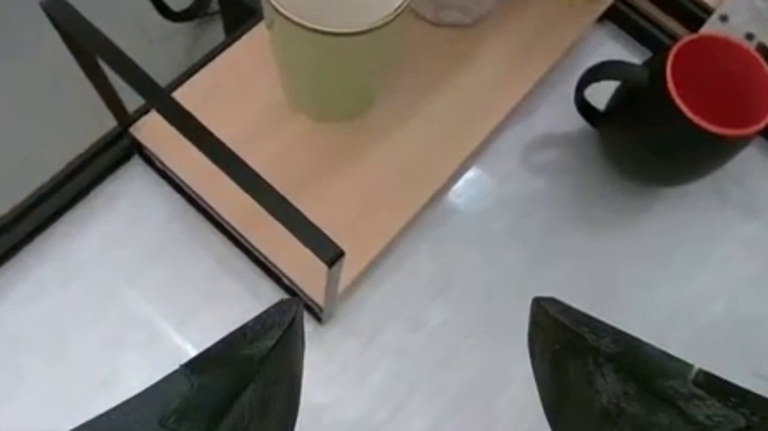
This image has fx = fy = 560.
> Looking through the back of a transparency of this image, is the mug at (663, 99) on the right or left of the thin black bar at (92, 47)?
left
> In the camera image, if the gripper moves a little to the left, is it moving away from or toward the mug?
away from
> Scanning the image from right to left, would you reach the thin black bar before or after the gripper?
after
> If the mug and the thin black bar were towed in a line straight toward the camera, would the thin black bar be in front?
yes
